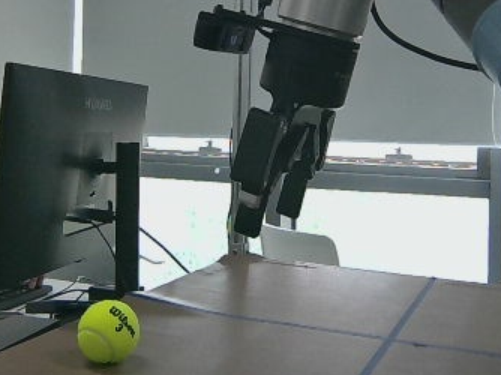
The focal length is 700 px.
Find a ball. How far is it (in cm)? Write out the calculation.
Location: (108, 329)
Endpoints: (78, 332), (140, 332)
Apparent size = 140 - 78 = 62 px
True size: about 6.7 cm
Distance = focal length * true size / apparent size = 700 * 6.7 / 62 = 75.6 cm
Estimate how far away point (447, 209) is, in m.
2.642
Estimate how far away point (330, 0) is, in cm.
53.8
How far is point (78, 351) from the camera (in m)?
0.811
